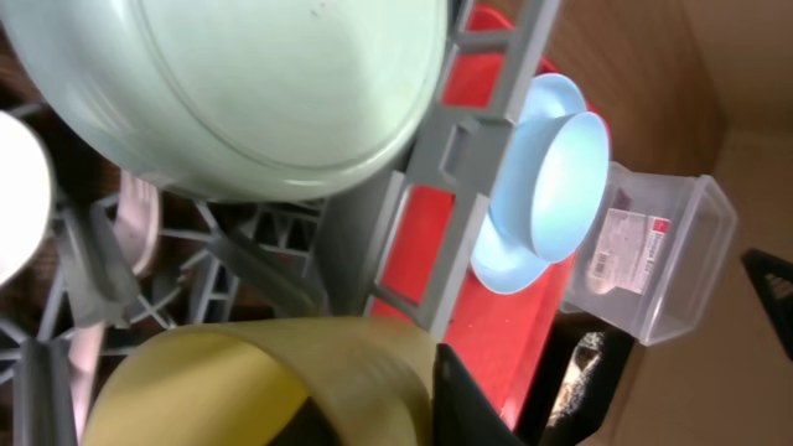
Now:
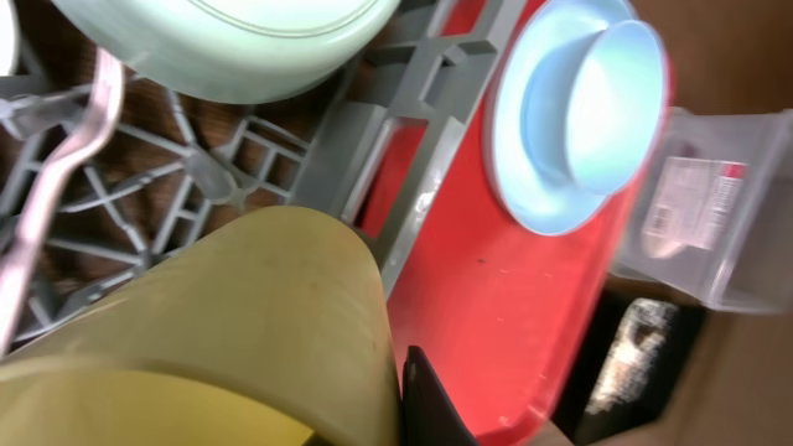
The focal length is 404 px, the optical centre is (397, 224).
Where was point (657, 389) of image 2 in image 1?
[595, 403]
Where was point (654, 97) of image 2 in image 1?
[601, 173]
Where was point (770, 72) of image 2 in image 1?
[682, 119]
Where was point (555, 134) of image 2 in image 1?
[521, 214]
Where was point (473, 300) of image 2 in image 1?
hidden
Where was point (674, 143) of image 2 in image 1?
[613, 193]
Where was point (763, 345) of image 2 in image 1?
[677, 347]
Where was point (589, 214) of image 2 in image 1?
[544, 269]
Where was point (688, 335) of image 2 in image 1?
[620, 350]
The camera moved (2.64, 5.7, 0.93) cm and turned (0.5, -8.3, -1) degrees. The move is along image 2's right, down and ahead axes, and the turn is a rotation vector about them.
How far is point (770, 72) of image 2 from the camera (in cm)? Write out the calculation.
Match in image 1: (682, 119)
Lens distortion: small
Without the rotation = (682, 119) rotated by (-0.5, 8.3, 1) degrees = (782, 116)
Shift in y = 116 - 72 = 44 px
Pixels from centre = 116 - 224 = -108 px
Depth = (focal length * move down - pixels from centre * move ahead) / shift = (404 * 5.7 - (-108) * 0.93) / 44 = (2302.8 - (-100.44)) / 44 = 2403.24 / 44 = 54.6 cm
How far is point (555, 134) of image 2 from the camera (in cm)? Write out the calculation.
Match in image 1: (521, 214)
Lens distortion: small
Without the rotation = (521, 214) rotated by (-0.5, 8.3, 1) degrees = (589, 220)
Shift in y = 220 - 134 = 86 px
Pixels from centre = 220 - 224 = -4 px
Depth = (focal length * move down - pixels from centre * move ahead) / shift = (404 * 5.7 - (-4) * 0.93) / 86 = (2302.8 - (-3.72)) / 86 = 2306.52 / 86 = 26.8 cm
